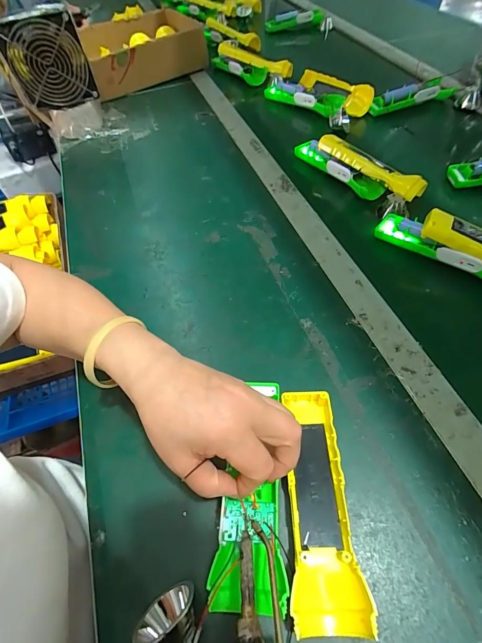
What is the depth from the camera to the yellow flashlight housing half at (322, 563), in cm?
25.9
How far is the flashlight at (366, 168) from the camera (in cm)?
49.1
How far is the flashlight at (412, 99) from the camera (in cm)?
62.6
